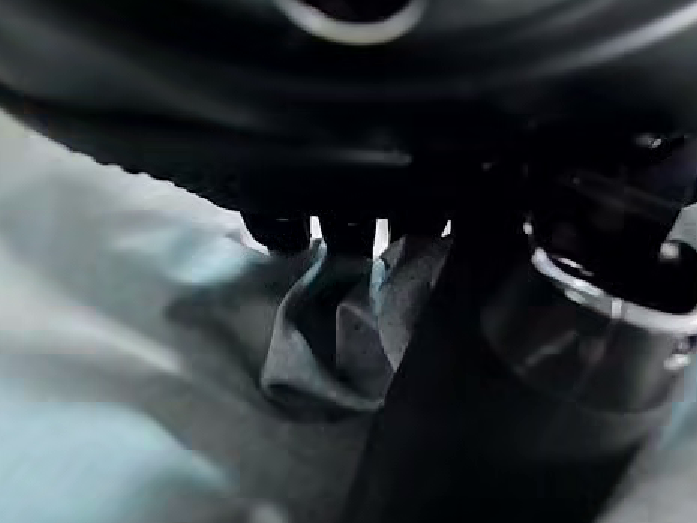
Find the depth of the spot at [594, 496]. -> roughly 0.066 m
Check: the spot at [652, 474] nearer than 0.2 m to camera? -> yes
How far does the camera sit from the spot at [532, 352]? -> roughly 0.061 m
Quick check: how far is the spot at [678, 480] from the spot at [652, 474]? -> roughly 0.004 m
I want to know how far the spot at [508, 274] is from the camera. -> roughly 0.062 m
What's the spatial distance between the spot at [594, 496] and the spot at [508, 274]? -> roughly 0.040 m
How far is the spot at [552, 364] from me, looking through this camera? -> roughly 0.060 m
